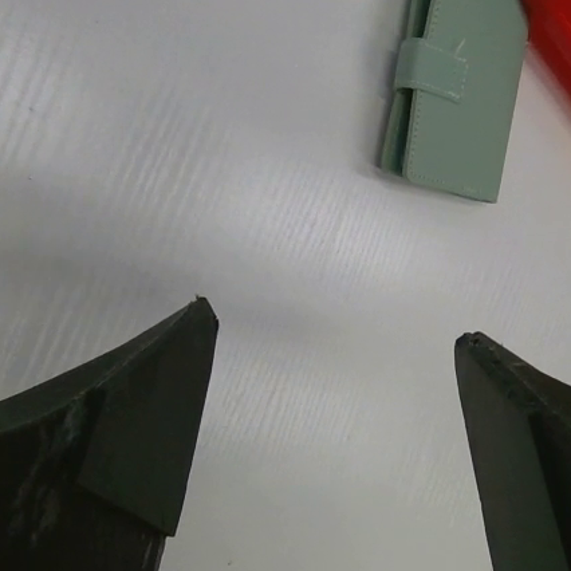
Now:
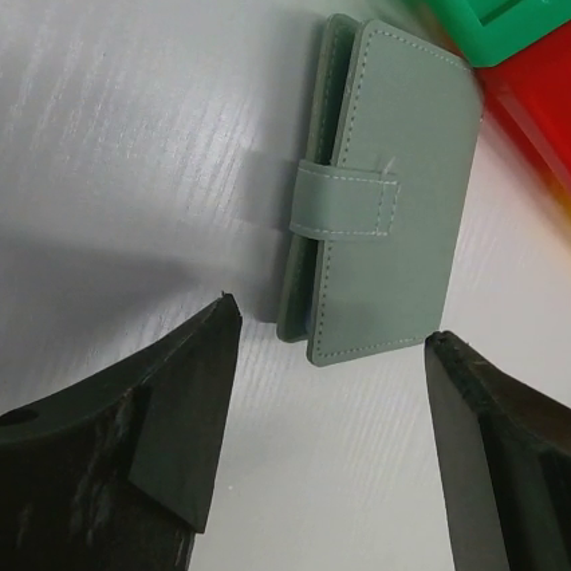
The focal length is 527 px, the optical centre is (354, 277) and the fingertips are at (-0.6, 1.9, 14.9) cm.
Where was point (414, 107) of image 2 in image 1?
[478, 13]
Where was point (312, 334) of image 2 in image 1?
[407, 155]
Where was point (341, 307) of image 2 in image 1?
[426, 143]
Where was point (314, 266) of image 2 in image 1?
[410, 109]
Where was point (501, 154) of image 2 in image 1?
[548, 87]
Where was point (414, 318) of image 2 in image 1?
[478, 176]
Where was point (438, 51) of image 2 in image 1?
out of view
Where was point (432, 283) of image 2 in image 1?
[491, 153]
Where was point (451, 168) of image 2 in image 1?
[504, 68]
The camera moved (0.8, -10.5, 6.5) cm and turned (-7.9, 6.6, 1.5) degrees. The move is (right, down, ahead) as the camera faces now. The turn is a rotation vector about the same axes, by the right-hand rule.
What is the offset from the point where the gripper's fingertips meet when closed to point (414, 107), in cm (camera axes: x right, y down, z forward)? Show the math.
Same point in image 1: (478, 13)
Lens distortion: small
With the camera's turn undone = (478, 13) rotated by (7.9, -6.6, -1.5) degrees = (415, -81)
Parallax in y = -81 - 107 = -188 px
Pixels from centre = -81 - 277 = -358 px
Depth = (focal length × move down - pixels from centre × move ahead) / parallax = (527 × (-10.5) - (-358) × 6.5) / (-188) = (-5533.5 - (-2327)) / (-188) = -3206.5 / (-188) = 17.1 cm
Right of the camera = (x - centre x) × depth / focal length = (414 - 354) × 17.1 / 527 = 1.9 cm
Down from the camera = (y - centre y) × depth / focal length = (107 - 277) × 17.1 / 527 = -5.5 cm
From the fingertips = (right, down, depth) - fingertips = (1.9, -5.5, 17.1) - (-0.6, 1.9, 14.9) = (2.5, -7.4, 2.2) cm
Between the fingers? no
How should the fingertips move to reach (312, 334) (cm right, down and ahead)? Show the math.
Same point in image 1: (407, 155)
Lens distortion: small
With the camera's turn undone = (407, 155) rotated by (7.9, -6.6, -1.5) degrees = (343, 76)
Parallax in y = 76 - 334 = -258 px
Pixels from centre = 76 - 277 = -201 px
Depth = (focal length × move down - pixels from centre × move ahead) / parallax = (527 × (-10.5) - (-201) × 6.5) / (-258) = (-5533.5 - (-1306.5)) / (-258) = -4227 / (-258) = 16.4 cm
Right of the camera = (x - centre x) × depth / focal length = (312 - 354) × 16.4 / 527 = -1.3 cm
Down from the camera = (y - centre y) × depth / focal length = (334 - 277) × 16.4 / 527 = 1.8 cm
From the fingertips = (right, down, depth) - fingertips = (-1.3, 1.8, 16.4) - (-0.6, 1.9, 14.9) = (-0.7, -0.1, 1.5) cm
Between the fingers? maybe
